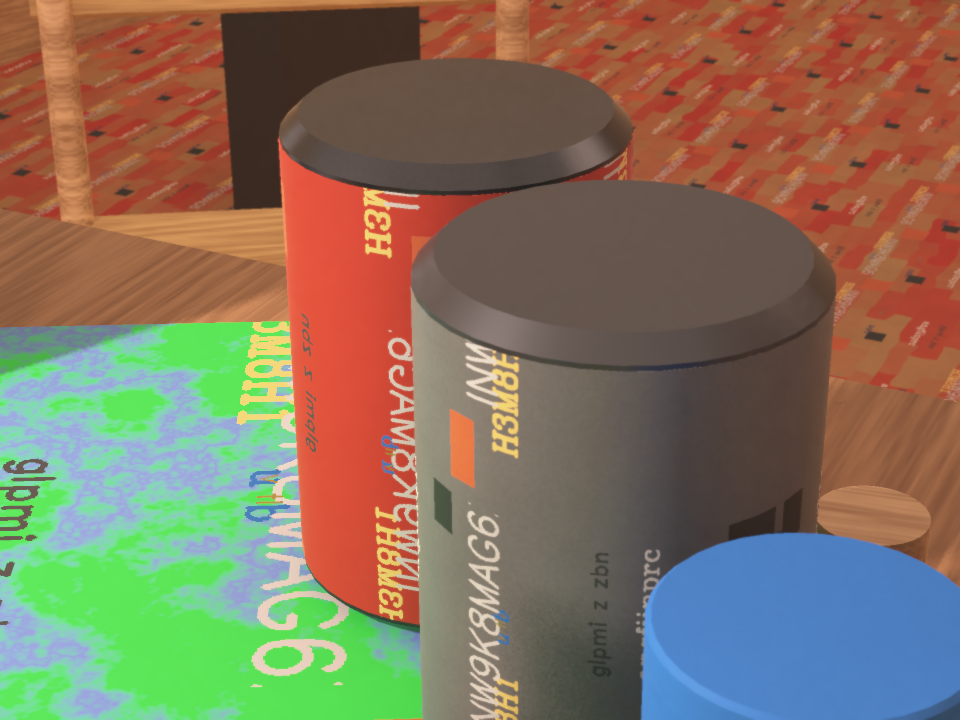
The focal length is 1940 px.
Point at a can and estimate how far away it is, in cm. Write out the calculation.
Position in the image: (600, 427)
Opposite edges: (415, 449), (823, 449)
Span in pixels = 823 - 415 = 408 px
Actual span ≈ 7.1 cm
Distance = focal length × actual span / span in pixels = 1940 × 7.1 / 408 = 33.8 cm
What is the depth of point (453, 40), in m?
3.66
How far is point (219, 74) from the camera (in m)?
3.50
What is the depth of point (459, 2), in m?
1.63
